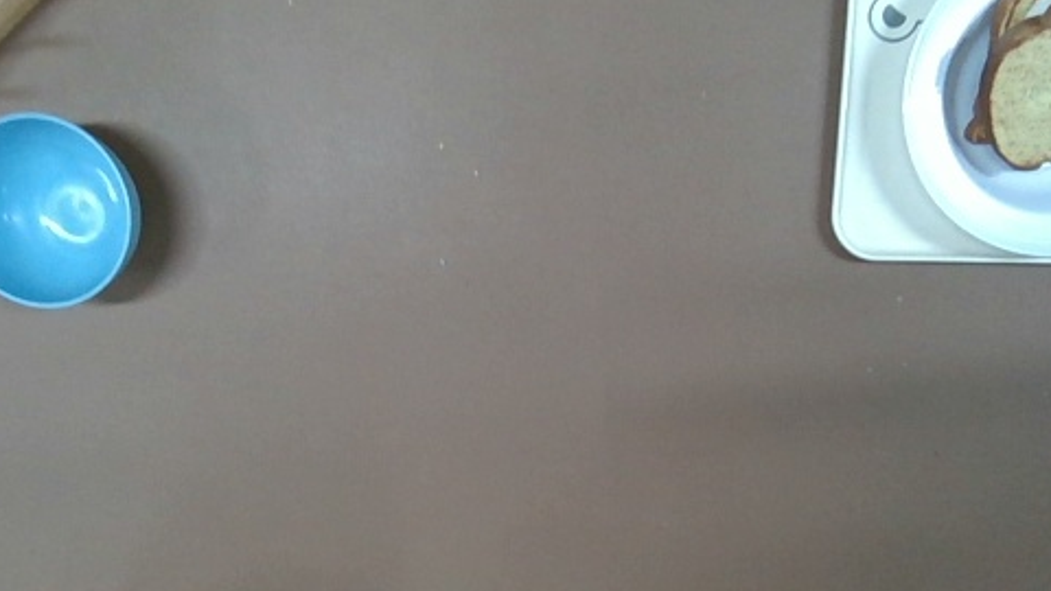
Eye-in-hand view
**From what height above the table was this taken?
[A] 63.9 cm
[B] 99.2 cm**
[A]

